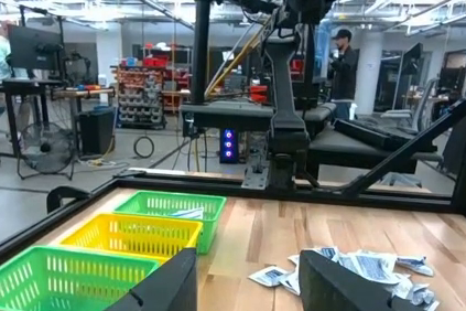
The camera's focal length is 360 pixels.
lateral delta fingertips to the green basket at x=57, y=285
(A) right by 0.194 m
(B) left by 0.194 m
B
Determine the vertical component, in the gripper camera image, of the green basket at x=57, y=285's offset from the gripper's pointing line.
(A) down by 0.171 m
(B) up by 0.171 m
A
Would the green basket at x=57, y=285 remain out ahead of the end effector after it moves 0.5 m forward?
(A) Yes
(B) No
B
